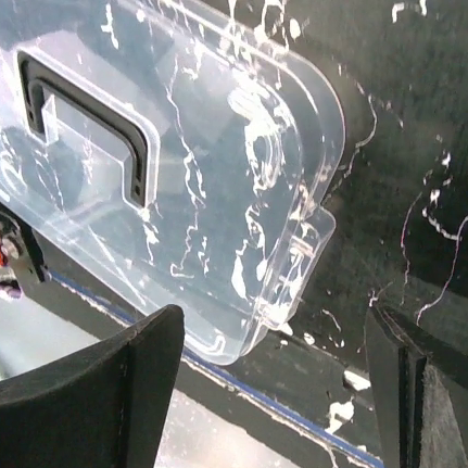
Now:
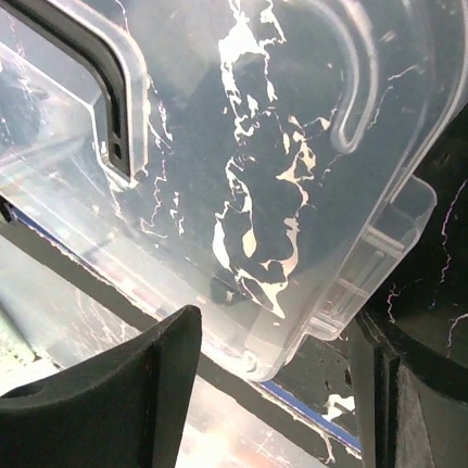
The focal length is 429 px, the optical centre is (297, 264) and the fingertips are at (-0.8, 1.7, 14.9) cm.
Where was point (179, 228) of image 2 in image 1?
[205, 268]
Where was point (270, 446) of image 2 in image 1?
out of view
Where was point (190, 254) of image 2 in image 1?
[212, 289]
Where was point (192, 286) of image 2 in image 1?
[211, 319]
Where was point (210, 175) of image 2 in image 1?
[232, 221]
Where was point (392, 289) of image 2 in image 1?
[372, 293]
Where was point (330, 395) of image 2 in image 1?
[331, 405]
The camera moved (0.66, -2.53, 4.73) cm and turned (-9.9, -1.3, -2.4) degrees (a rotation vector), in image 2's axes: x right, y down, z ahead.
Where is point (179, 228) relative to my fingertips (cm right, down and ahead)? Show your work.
In image 1: (205, 268)
Lens distortion: small
Corrected for the turn = (205, 268) rotated by (9.9, 1.3, 2.4) degrees = (215, 190)
Parallax in y = 190 - 228 = -38 px
Pixels from centre = 190 - 264 = -74 px
Depth = (focal length * move down - pixels from centre * move ahead) / parallax = (429 * (-2.53) - (-74) * 4.73) / (-38) = (-1085.37 - (-350.02)) / (-38) = -735.35 / (-38) = 19.4 cm
Right of the camera = (x - centre x) * depth / focal length = (179 - 297) * 19.4 / 429 = -5.3 cm
Down from the camera = (y - centre y) * depth / focal length = (228 - 264) * 19.4 / 429 = -1.6 cm
From the fingertips = (right, down, depth) - fingertips = (-5.3, -1.6, 19.4) - (-0.8, 1.7, 14.9) = (-4.5, -3.3, 4.5) cm
Is that point where the fingertips would close? no
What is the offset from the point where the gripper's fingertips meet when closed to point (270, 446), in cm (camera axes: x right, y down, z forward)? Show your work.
In image 1: out of view, so can't triangulate
Depth ~ 31.3 cm
Right of the camera = (x - centre x) * depth / focal length = (270 - 297) * 31.3 / 429 = -2.0 cm
Down from the camera = (y - centre y) * depth / focal length = (446 - 264) * 31.3 / 429 = 13.3 cm
From the fingertips = (right, down, depth) - fingertips = (-2.0, 13.3, 31.3) - (-0.8, 1.7, 14.9) = (-1.2, 11.6, 16.4) cm
Is that point where the fingertips would close? no
